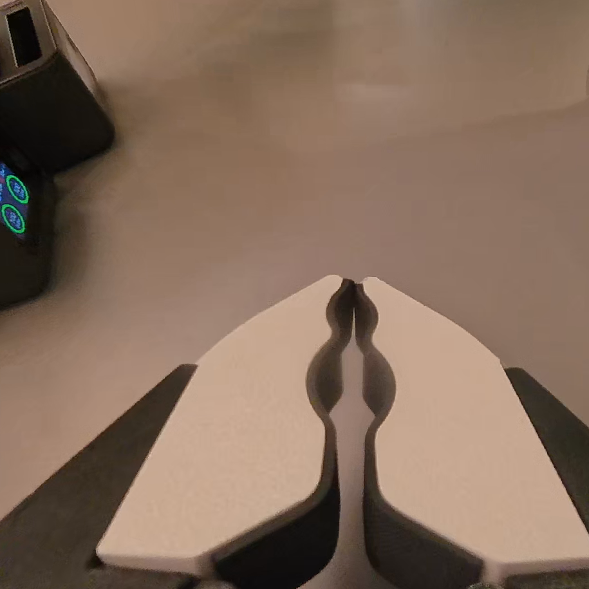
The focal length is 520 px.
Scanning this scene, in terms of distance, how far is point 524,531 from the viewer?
0.204 feet

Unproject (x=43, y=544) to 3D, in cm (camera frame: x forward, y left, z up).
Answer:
(6.7, 3.0, -3.1)

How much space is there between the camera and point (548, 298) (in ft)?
0.56

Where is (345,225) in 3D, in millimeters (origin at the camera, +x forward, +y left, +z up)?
(216, -23, 28)

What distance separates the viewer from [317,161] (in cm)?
24.2

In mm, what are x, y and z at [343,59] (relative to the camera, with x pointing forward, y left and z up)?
(280, -28, 123)

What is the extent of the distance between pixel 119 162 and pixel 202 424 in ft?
0.74

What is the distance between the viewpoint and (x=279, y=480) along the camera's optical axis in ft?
0.24

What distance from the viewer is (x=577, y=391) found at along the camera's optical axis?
0.15 meters

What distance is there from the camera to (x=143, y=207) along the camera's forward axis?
25.6cm

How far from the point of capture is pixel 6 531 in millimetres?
69

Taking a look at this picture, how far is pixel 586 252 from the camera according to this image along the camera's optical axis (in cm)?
17.7

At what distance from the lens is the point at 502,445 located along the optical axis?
0.07 metres
